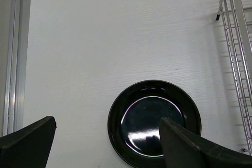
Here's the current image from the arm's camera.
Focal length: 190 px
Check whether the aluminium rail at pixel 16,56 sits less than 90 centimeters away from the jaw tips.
Yes
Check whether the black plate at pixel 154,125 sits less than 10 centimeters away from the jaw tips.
No
